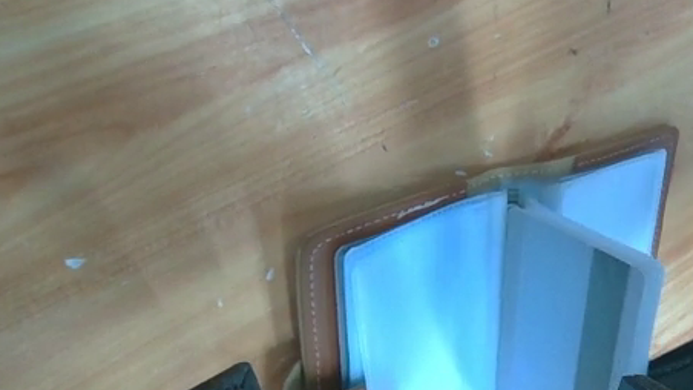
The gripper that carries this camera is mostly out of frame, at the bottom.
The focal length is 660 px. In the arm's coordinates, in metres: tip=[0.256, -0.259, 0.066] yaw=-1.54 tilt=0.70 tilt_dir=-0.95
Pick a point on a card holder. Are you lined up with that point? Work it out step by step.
Card holder: pixel (425, 272)
Going straight down, the gripper lands at: (345, 294)
Error right in the picture ≈ 0.027 m
Error up in the picture ≈ -0.002 m
Picture right, in the arm's axes = (cos(yaw), sin(yaw)) = (cos(-1.54), sin(-1.54)) = (0.031, -1.000)
Picture up, in the arm's axes = (-sin(yaw), cos(yaw)) = (1.000, 0.031)
Move = error right × picture right + error up × picture up = 0.027 × (0.031, -1.000) + (-0.002) × (1.000, 0.031) = (-0.001, -0.027) m
Target = tip + move = (0.256, -0.259) + (-0.001, -0.027) = (0.255, -0.286) m
Distance to move = √((-0.001)² + (-0.027)²) = 0.027 m
Lined up (within 0.02 m)? 0.027 ≥ 0.02, so no
